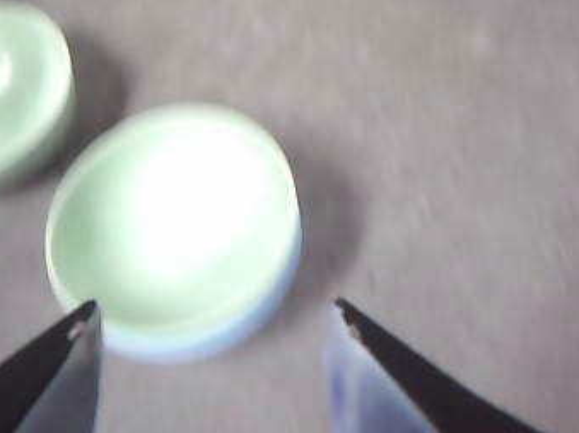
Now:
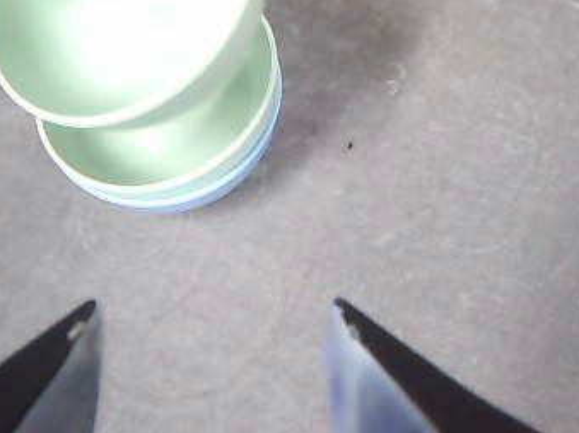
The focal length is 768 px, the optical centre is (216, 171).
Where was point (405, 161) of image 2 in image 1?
[429, 298]
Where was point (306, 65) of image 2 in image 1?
[327, 193]
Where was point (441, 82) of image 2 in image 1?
[465, 216]
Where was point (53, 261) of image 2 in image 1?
hidden
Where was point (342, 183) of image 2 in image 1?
hidden
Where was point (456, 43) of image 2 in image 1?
[480, 176]
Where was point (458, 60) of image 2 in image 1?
[482, 194]
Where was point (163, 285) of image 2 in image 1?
[176, 424]
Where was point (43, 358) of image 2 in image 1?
on the gripper
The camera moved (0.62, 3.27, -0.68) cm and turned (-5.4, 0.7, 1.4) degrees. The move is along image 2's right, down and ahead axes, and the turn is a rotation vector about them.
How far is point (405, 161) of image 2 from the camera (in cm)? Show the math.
Match in image 1: (429, 298)
Lens distortion: small
Without the rotation = (429, 298) rotated by (5.4, -0.7, -1.4) degrees = (419, 219)
Disparity in y = 219 − 161 = 58 px
Pixels from centre = 219 − 171 = 48 px
Depth = (focal length × move down − pixels from centre × move ahead) ÷ disparity = (768 × 3.27 − 48 × (-0.68)) ÷ 58 = (2511.36 − (-32.64)) ÷ 58 = 2544 ÷ 58 = 43.9 cm
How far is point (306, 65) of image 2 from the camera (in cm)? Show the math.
Match in image 1: (327, 193)
Lens distortion: small
Without the rotation = (327, 193) rotated by (5.4, -0.7, -1.4) degrees = (317, 118)
Disparity in y = 118 − 65 = 53 px
Pixels from centre = 118 − 171 = -53 px
Depth = (focal length × move down − pixels from centre × move ahead) ÷ disparity = (768 × 3.27 − (-53) × (-0.68)) ÷ 53 = (2511.36 − 36.04) ÷ 53 = 2475.32 ÷ 53 = 46.7 cm
